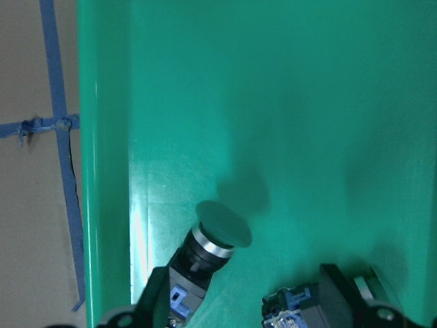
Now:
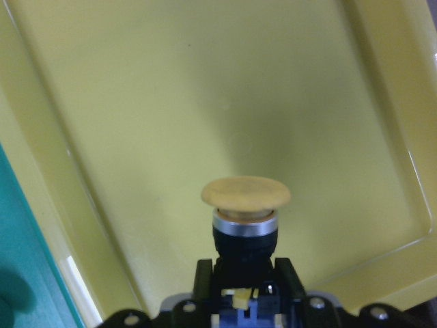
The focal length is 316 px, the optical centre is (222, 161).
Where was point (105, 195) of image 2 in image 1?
out of view
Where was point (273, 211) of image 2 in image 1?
moved
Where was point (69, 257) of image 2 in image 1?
out of view
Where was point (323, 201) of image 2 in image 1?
out of view
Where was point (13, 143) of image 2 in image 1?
out of view
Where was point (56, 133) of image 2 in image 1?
out of view
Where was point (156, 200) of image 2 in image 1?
out of view
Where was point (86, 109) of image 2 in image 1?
out of view
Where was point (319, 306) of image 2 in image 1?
on the gripper
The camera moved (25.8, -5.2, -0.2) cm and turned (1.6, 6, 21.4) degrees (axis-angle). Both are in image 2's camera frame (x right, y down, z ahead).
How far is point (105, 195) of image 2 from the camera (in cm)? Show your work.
Same point in image 1: out of view, so can't triangulate
Estimated depth ≈ 21.5 cm
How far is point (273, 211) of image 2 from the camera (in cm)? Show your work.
Same point in image 1: it moved, so can't triangulate
Estimated depth ≈ 14.3 cm
